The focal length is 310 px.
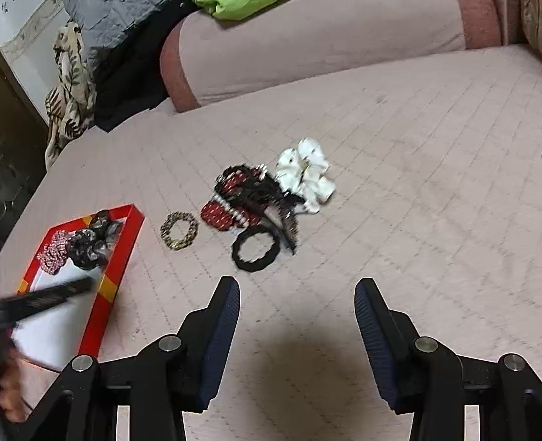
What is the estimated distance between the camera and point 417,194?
29.1 cm

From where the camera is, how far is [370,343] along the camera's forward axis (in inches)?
3.64

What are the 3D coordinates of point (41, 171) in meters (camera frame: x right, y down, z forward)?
(-1.063, -0.204, 1.108)

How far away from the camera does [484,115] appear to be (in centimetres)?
32.0

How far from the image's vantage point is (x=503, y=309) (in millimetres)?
181

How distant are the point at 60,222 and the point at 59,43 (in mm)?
693

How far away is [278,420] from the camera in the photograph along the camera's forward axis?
202mm

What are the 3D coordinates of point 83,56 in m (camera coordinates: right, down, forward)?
(-0.606, -0.500, 0.730)

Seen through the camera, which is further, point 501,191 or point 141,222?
point 141,222

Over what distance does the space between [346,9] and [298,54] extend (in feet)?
0.459

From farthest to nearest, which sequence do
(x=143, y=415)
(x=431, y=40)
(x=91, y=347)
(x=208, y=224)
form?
(x=431, y=40) > (x=208, y=224) > (x=91, y=347) > (x=143, y=415)

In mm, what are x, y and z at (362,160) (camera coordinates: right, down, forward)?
(111, -72, 355)

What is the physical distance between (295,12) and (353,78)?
0.194 m

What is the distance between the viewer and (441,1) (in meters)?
0.417

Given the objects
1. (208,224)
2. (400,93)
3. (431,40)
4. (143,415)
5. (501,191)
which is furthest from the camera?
(431,40)

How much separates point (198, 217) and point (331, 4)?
0.482 meters

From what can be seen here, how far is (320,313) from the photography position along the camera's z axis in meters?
0.254

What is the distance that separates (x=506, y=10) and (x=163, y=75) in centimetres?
82.9

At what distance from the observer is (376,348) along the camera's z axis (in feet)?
0.280

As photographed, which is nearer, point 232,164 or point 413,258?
point 413,258

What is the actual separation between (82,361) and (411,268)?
249mm

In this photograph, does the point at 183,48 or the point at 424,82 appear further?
the point at 183,48

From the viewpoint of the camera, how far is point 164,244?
0.389m
